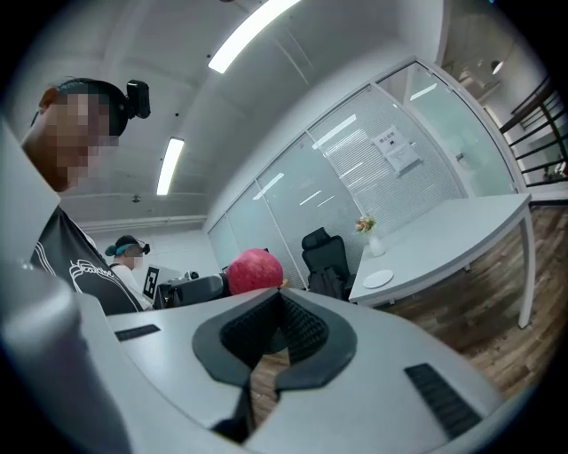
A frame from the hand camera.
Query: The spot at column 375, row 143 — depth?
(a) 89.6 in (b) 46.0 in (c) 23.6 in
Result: b
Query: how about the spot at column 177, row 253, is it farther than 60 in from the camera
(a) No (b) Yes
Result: b
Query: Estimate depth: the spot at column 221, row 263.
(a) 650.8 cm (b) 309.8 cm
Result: b
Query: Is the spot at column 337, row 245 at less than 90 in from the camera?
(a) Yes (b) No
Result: a
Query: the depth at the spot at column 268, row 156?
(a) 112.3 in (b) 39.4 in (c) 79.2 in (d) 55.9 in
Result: c
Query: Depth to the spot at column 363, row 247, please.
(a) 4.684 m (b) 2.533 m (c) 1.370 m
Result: c
